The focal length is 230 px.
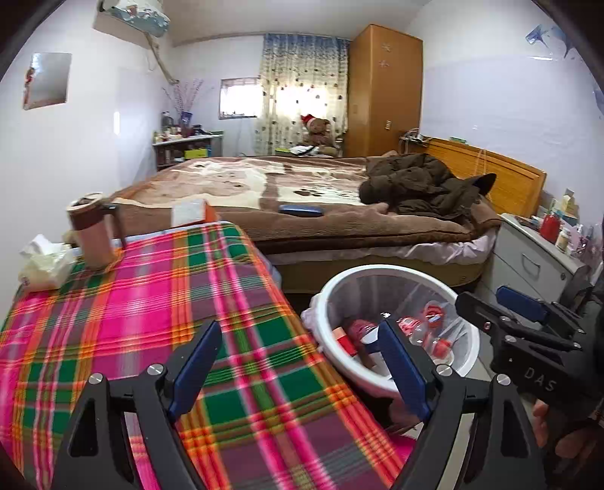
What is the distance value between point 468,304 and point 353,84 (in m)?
2.675

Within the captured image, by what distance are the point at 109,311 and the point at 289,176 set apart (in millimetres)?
1179

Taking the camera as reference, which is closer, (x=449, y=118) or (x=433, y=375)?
(x=433, y=375)

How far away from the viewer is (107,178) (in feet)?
4.244

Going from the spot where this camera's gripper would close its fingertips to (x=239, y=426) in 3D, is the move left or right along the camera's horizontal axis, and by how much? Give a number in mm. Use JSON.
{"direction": "left", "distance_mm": 50}

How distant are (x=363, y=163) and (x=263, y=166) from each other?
818 mm

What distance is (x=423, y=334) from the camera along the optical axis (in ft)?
0.984

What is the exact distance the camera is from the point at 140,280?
0.312 m

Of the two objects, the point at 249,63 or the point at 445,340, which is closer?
the point at 445,340

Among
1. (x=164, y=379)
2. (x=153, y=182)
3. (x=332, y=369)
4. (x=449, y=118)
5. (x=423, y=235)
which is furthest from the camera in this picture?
(x=449, y=118)

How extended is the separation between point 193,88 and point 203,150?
3.040ft

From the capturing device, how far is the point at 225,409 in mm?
170

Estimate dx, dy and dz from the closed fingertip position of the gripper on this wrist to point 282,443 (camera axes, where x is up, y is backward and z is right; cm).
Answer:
(-11.6, -1.8, -1.3)

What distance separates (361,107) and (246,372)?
7.615 ft

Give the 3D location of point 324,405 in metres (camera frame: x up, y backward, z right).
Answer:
(-0.131, -0.181, 0.024)

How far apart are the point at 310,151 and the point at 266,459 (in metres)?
2.523

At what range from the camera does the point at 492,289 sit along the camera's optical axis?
2.237 feet

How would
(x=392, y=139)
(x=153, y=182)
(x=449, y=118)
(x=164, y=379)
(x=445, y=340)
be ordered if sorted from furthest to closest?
(x=392, y=139) → (x=449, y=118) → (x=153, y=182) → (x=445, y=340) → (x=164, y=379)

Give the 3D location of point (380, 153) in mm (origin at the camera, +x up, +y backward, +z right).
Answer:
(976, -1858, 746)

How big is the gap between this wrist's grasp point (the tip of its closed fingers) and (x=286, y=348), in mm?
123

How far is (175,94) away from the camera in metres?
1.936

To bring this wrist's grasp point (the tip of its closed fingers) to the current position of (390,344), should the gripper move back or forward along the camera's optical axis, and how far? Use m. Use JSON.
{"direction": "back", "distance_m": 0.036}

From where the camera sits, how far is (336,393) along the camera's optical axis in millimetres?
192

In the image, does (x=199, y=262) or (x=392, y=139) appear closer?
(x=199, y=262)

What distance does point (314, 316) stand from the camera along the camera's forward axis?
28.3 centimetres

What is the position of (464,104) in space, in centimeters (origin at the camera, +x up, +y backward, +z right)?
(112.4, -106.1, 119.7)

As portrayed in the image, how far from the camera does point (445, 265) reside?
0.714 m
